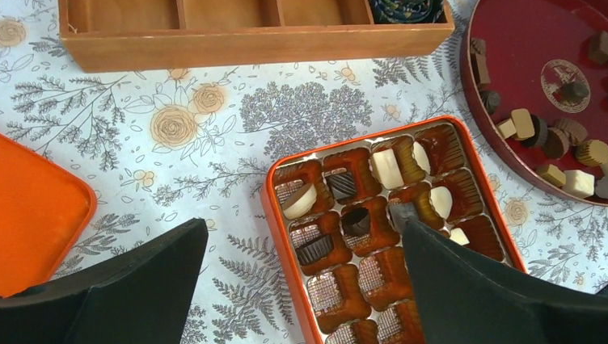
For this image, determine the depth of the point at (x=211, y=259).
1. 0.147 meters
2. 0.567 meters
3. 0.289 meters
3.
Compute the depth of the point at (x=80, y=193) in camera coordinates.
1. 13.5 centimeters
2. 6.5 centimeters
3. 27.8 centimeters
3.
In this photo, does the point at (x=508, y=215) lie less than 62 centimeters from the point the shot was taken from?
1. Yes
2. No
1.
